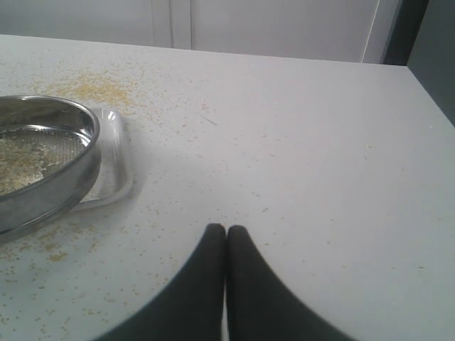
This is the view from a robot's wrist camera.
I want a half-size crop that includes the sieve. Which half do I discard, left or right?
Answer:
right
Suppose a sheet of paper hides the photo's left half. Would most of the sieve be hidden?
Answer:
yes
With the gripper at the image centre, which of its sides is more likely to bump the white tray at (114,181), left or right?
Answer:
left
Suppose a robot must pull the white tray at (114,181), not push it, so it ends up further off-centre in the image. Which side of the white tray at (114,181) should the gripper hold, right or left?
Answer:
left
